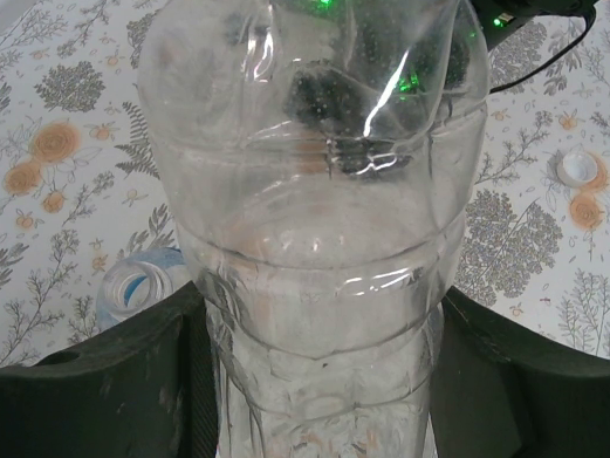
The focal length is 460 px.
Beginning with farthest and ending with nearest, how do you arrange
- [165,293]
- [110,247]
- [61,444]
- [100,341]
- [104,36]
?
[104,36] > [110,247] > [165,293] > [100,341] > [61,444]

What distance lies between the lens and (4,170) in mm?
406

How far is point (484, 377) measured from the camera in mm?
74

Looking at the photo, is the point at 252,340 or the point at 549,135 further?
the point at 549,135

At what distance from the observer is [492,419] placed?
7.0cm

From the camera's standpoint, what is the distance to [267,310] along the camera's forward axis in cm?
7.3

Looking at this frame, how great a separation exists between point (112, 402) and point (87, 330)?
0.34 metres

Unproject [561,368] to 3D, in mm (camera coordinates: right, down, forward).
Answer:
(37, 20, 65)

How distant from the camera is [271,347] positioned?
0.244ft

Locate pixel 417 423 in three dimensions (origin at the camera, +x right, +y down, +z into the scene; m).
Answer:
(0.021, 0.037, 0.087)

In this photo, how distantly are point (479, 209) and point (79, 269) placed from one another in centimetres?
34.2

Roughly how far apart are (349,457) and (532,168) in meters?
0.40

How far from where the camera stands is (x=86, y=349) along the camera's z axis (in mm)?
84

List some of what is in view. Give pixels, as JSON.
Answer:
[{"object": "clear bottle", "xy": [313, 226]}]

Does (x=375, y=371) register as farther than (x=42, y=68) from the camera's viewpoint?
No

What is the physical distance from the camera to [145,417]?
0.07 meters

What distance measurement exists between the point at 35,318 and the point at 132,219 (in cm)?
10.5

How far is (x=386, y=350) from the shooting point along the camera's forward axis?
0.08 metres
